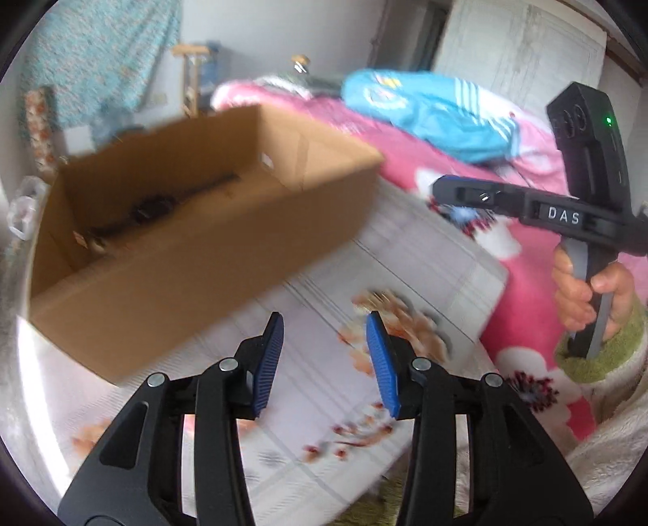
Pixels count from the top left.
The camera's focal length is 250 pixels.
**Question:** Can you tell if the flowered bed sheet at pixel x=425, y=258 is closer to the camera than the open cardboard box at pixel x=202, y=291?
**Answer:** No.

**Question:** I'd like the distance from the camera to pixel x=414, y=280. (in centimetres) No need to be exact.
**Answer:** I'd say 27cm.

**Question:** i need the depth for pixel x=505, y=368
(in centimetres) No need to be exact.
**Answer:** Its depth is about 30cm.

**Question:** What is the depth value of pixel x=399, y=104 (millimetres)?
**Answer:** Around 575mm.

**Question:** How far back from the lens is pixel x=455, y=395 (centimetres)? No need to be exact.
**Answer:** Roughly 6cm.

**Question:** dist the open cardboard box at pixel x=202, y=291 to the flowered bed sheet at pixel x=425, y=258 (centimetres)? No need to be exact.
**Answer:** Just about 24cm.

